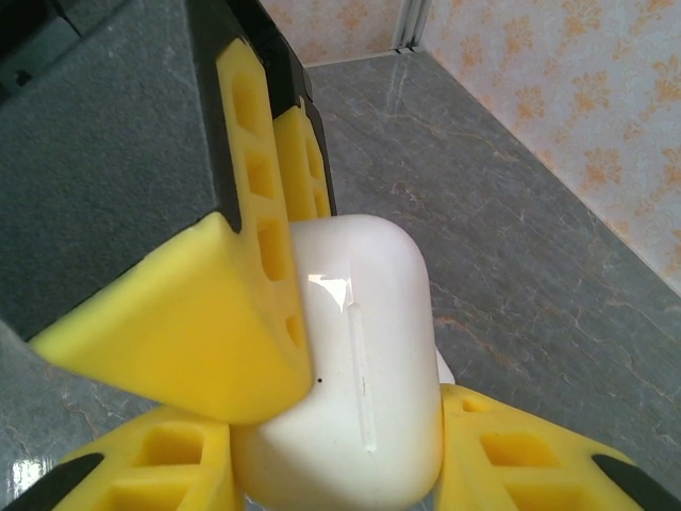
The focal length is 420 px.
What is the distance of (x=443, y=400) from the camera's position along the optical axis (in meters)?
0.082

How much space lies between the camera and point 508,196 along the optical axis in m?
0.531

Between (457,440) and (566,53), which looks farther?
(566,53)

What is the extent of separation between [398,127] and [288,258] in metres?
0.550

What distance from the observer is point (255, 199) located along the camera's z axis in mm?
66

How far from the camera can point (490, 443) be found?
70 millimetres

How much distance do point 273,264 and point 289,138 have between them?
0.124ft

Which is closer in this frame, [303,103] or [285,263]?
[285,263]

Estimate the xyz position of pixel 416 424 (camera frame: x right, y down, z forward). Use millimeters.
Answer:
(13, 31, 75)

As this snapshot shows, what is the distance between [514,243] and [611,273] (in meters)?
0.115

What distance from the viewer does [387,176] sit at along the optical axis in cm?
52.4

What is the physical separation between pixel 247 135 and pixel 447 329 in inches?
14.66

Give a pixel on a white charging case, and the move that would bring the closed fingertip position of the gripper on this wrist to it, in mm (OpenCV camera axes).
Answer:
(367, 352), offset (4, -17, -18)

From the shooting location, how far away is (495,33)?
62.2 centimetres

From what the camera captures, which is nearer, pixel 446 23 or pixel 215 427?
pixel 215 427

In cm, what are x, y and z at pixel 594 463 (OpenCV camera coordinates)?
(3.7, 3.1, 6.1)

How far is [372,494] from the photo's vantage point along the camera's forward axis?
0.240ft

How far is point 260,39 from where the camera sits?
9.9 centimetres
